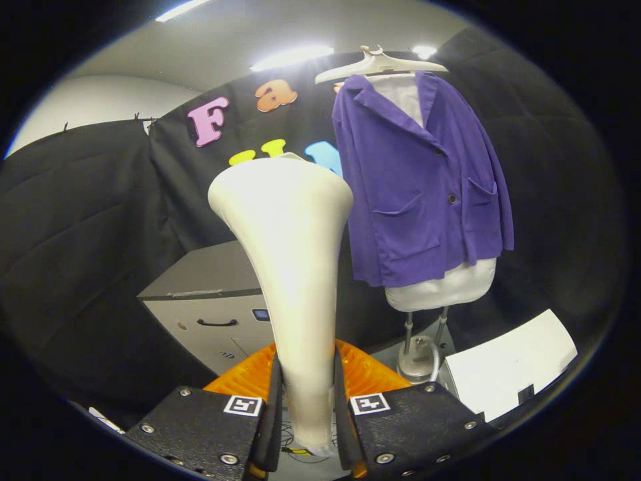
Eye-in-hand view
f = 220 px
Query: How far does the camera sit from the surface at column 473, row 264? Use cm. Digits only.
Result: 42.6
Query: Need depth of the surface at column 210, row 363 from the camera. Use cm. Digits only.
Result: 53.4
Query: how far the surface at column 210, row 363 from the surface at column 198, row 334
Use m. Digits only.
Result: 0.202
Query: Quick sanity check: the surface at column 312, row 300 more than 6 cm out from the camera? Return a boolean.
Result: True
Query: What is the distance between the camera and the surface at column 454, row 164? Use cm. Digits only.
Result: 39.5
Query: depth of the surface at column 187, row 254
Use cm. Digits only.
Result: 63.0
